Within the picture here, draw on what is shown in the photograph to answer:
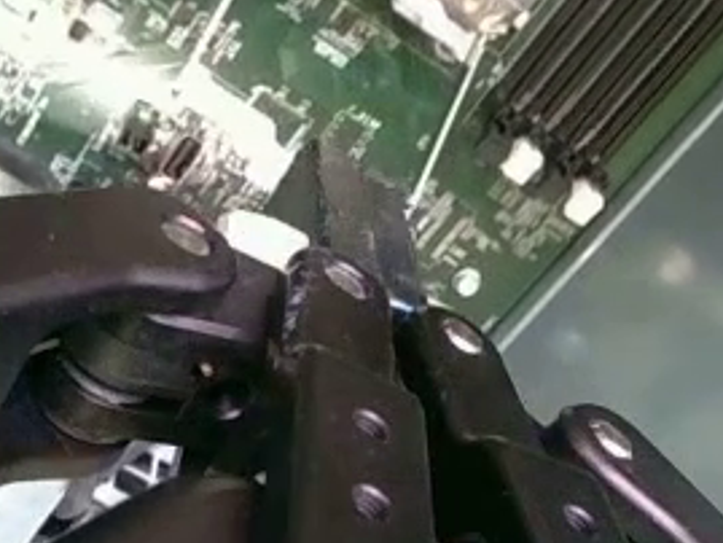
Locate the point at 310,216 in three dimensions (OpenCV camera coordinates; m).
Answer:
(-0.007, -0.008, 0.147)

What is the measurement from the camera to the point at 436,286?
1.020ft

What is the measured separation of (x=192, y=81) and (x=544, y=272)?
115 millimetres

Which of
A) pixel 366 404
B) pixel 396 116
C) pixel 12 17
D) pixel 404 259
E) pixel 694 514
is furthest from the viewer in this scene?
pixel 396 116

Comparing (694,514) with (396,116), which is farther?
(396,116)

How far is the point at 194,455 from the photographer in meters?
0.113

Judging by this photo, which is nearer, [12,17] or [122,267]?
[122,267]

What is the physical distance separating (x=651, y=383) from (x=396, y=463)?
0.559 feet

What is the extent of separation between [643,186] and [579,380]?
58mm

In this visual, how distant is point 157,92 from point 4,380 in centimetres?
19.2

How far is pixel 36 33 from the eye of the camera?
26.8 centimetres

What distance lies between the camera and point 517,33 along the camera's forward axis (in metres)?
0.279

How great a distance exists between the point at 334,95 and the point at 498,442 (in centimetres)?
18.9

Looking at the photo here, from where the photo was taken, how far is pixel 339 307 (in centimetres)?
11.8

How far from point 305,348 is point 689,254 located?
0.594ft

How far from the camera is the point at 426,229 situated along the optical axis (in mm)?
302

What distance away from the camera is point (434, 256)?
0.307 metres

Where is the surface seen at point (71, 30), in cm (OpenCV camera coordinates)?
(-7.5, -6.2, 26.8)

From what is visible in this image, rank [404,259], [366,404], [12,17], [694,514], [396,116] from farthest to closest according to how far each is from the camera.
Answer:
[396,116], [12,17], [404,259], [694,514], [366,404]

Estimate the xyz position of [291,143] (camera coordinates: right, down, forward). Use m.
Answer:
(-0.019, -0.035, 0.288)

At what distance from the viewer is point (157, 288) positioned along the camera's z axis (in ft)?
0.342

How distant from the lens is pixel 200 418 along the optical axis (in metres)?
0.114

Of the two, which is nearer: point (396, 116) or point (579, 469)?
point (579, 469)
